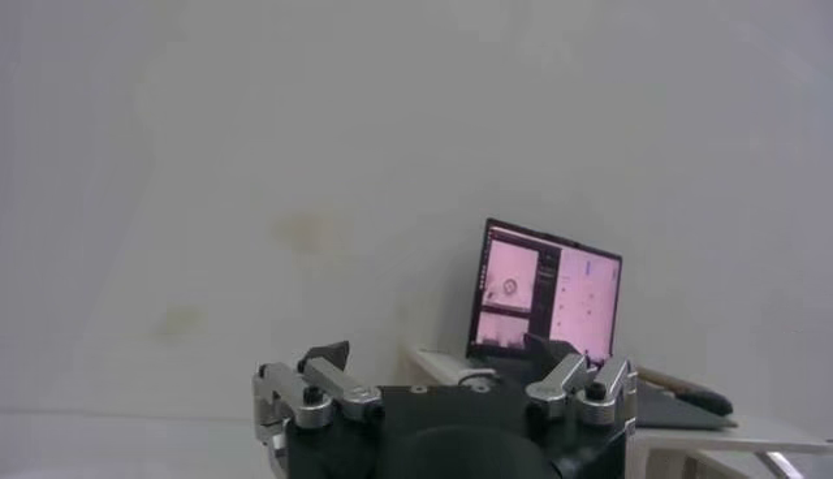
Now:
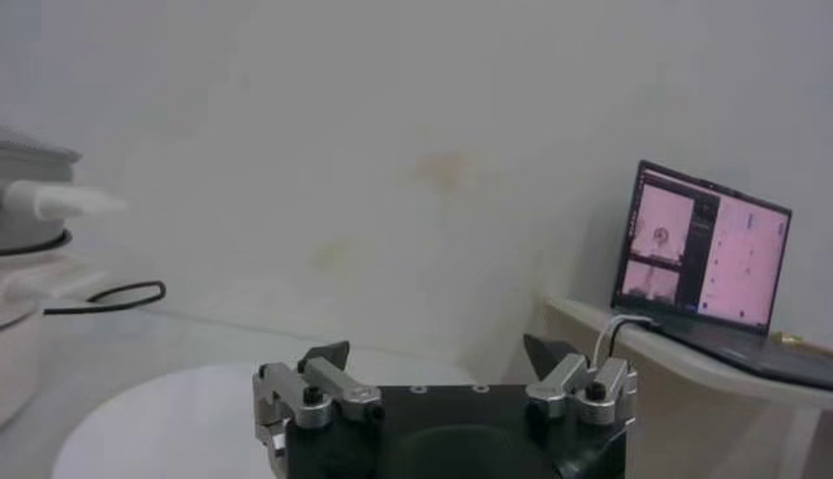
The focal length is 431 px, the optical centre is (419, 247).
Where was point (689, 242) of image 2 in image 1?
[535, 291]
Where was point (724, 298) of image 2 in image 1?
[570, 340]
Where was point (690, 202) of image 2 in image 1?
[534, 254]
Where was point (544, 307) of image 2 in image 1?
[407, 361]
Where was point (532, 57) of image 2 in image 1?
[386, 122]
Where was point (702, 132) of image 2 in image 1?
[546, 188]
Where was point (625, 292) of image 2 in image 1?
[479, 342]
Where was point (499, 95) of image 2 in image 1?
[354, 157]
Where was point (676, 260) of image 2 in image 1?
[525, 308]
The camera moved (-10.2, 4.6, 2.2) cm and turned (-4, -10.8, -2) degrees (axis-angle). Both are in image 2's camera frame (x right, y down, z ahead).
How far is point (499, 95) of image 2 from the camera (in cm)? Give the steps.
Same point in image 1: (354, 157)
Lens distortion: small
Without the rotation = (354, 157) rotated by (4, 10.8, 2) degrees = (439, 125)
Disparity in x = 439 - 499 = -60 px
Pixels from centre = 439 - 419 = 20 px
Depth = (focal length * move right - pixels from centre * move ahead) / disparity = (431 * (-10.2) - 20 * 2.2) / (-60) = (-4396.2 - 44) / (-60) = -4440.2 / (-60) = 74.0 cm
